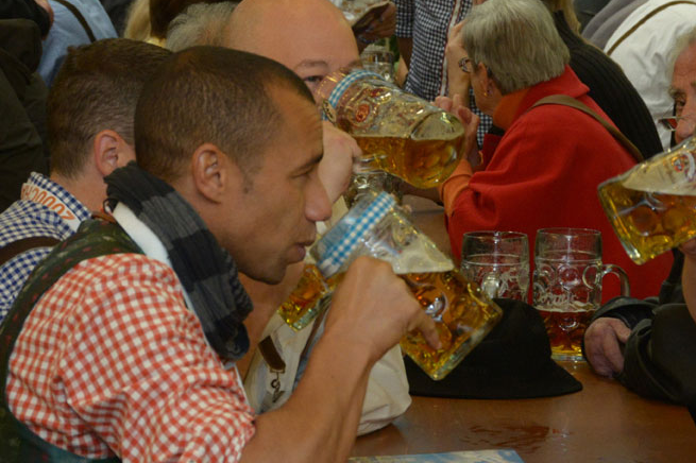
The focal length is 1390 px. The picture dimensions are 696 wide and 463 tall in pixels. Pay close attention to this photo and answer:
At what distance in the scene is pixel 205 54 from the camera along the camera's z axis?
68.5 inches

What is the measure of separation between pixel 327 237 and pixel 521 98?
1898mm

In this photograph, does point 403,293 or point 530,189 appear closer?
point 403,293

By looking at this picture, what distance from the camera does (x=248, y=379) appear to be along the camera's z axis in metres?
2.09

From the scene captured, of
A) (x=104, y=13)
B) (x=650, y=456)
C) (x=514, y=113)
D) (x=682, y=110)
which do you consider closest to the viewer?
(x=650, y=456)

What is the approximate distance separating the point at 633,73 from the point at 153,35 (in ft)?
7.46

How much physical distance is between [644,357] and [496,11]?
141 cm

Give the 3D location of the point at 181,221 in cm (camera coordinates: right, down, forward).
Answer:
(-19, -1, 160)

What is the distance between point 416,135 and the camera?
236cm

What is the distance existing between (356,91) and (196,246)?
0.88 meters

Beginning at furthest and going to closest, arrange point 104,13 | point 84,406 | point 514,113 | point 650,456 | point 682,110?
1. point 104,13
2. point 514,113
3. point 682,110
4. point 650,456
5. point 84,406

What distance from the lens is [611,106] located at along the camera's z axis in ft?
13.2

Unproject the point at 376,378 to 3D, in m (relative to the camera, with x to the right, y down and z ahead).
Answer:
(0.05, 0.24, 2.22)

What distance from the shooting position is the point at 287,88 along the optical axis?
1.71 m

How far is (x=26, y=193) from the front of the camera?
2.21 meters

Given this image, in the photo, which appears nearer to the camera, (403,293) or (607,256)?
(403,293)

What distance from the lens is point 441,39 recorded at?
16.7ft

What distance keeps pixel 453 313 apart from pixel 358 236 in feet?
0.83

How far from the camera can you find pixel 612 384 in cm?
247

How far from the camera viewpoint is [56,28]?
5073 millimetres

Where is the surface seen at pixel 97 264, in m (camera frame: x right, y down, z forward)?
(-0.27, 0.04, 1.53)

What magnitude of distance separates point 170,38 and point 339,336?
5.30 feet

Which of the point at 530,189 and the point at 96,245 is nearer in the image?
the point at 96,245
